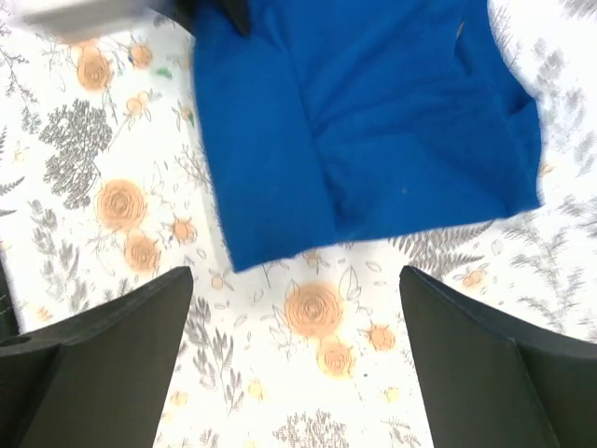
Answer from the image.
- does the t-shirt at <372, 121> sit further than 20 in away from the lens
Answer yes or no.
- no
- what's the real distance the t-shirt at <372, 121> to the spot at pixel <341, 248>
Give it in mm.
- Roughly 95 mm in a straight line.
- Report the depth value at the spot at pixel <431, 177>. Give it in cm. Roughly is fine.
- Looks like 26 cm.
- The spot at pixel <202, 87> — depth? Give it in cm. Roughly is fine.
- 24 cm.
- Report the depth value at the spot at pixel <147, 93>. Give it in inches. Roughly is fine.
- Roughly 11 in.
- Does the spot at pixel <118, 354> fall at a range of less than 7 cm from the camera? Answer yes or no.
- no
